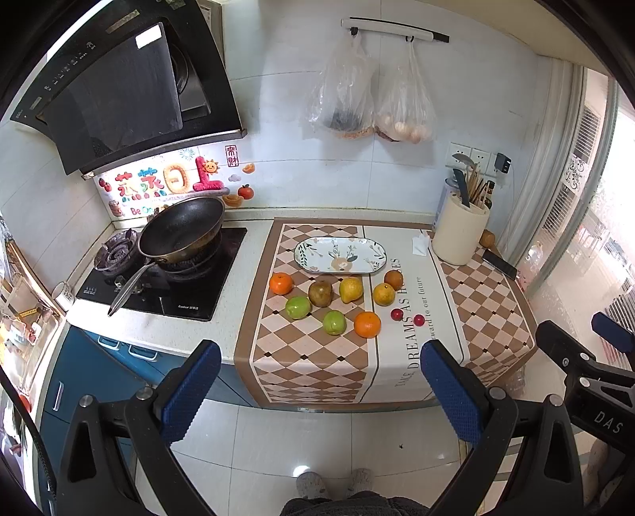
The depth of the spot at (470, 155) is 0.664 meters.
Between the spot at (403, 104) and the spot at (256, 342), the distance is 0.716 meters.
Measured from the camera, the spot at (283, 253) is 0.768 meters away.
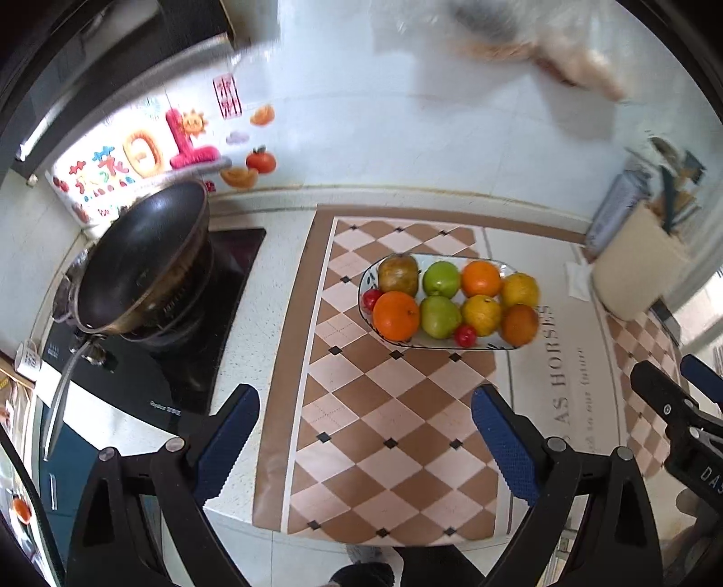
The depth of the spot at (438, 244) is 0.472 meters.
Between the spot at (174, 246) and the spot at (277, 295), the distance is 0.229 meters.
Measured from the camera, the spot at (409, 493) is 0.277 meters away.
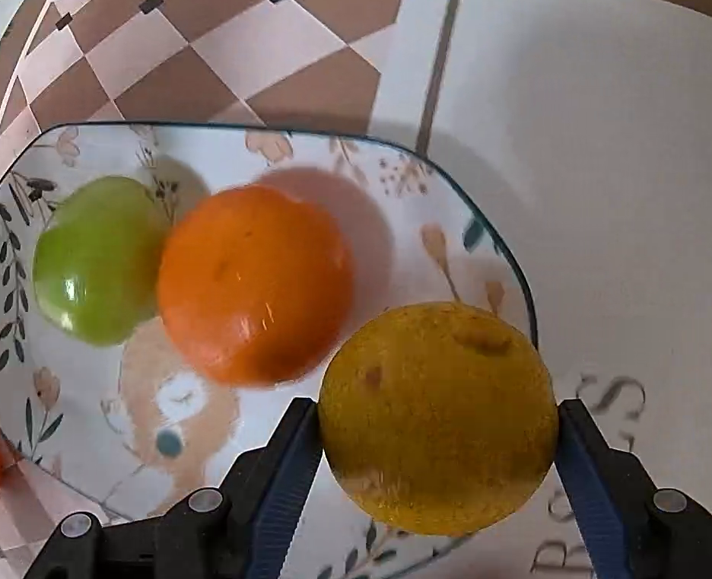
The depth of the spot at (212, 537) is 0.068 meters.
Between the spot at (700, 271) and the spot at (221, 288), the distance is 0.170 meters.
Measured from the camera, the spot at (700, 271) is 0.146 meters away.
